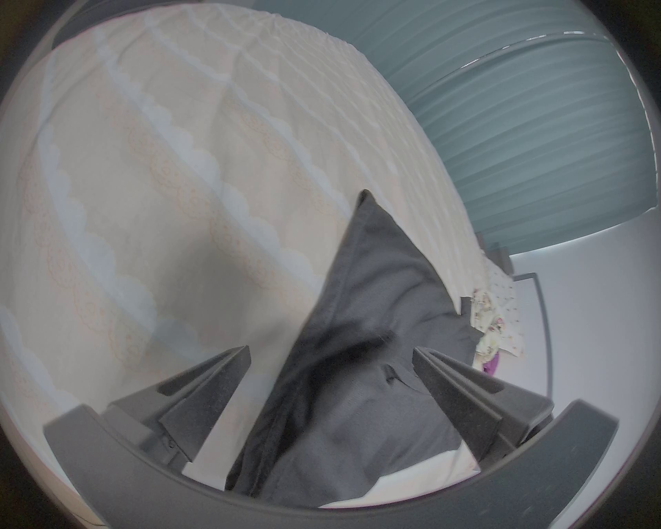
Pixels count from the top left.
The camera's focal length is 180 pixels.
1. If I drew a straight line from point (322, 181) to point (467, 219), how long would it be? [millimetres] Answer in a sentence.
The straight-line distance between point (322, 181) and point (467, 219) is 1205 mm.
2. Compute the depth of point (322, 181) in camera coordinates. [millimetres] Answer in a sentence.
The picture puts point (322, 181) at a depth of 149 mm.
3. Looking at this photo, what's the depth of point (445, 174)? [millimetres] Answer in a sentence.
Seen from the camera, point (445, 174) lies at a depth of 748 mm.
